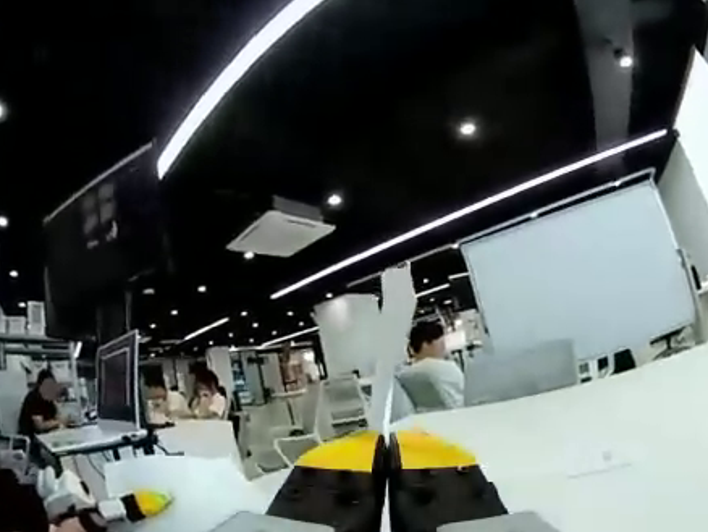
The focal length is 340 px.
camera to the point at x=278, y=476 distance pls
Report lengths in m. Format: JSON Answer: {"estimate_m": 0.667}
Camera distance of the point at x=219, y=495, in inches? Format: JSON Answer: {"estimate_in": 13.5}
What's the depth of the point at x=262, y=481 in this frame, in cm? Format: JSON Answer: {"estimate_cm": 64.4}
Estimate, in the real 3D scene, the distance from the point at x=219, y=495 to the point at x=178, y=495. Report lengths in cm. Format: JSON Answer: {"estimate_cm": 5.6}
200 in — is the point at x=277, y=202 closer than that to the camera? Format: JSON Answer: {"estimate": true}
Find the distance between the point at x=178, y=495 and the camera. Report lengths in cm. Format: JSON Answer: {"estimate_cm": 31.1}
